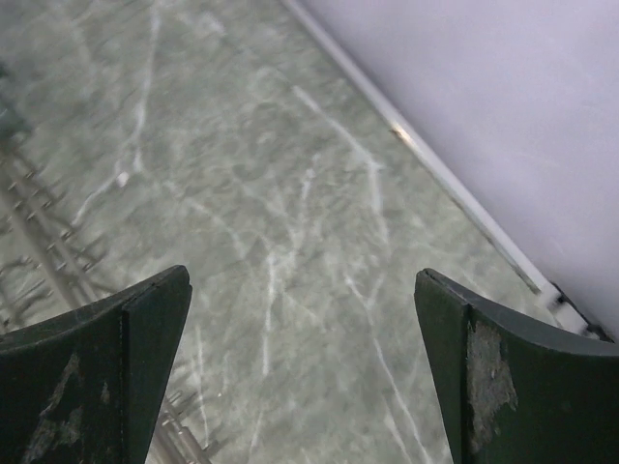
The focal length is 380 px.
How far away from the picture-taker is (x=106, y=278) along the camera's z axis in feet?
0.866

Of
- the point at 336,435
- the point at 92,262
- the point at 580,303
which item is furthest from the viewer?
the point at 580,303

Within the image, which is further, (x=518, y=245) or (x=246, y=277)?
(x=518, y=245)

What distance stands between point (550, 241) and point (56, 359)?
0.319 m

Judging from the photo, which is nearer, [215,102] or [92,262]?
[92,262]

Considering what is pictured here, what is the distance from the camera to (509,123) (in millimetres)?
261

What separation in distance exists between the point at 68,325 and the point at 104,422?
2.5 centimetres

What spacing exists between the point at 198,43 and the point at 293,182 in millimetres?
153

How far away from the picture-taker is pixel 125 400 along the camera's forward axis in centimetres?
9.9

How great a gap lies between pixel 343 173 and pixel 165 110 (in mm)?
152

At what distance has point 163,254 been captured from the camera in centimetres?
27.2

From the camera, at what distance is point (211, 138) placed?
0.301 m

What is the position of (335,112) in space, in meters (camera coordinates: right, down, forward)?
(0.015, -0.097, 0.316)

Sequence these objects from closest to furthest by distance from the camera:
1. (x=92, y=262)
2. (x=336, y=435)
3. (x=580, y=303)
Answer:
(x=336, y=435), (x=92, y=262), (x=580, y=303)

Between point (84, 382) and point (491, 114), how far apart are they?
281 millimetres

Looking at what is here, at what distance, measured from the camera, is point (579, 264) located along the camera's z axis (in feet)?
0.924

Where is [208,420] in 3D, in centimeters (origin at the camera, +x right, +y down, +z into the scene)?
(-7.0, 12.3, 24.2)

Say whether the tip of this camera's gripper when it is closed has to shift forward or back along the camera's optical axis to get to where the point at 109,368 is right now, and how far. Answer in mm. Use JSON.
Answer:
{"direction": "back", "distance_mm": 57}

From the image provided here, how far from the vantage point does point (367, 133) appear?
12.29 inches

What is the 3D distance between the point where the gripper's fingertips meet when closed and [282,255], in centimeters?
13.0

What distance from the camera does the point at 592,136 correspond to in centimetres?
21.8

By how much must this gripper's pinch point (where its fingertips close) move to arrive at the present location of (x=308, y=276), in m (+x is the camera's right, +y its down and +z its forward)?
(-0.003, 0.017, 0.125)

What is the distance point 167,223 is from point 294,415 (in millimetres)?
160

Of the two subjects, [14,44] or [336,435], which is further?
[14,44]

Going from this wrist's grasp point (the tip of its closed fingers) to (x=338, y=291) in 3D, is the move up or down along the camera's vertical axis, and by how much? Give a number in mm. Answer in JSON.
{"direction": "down", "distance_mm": 28}

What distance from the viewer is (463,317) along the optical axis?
9.9 centimetres

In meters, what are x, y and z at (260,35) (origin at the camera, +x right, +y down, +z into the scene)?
(-0.050, -0.171, 0.334)
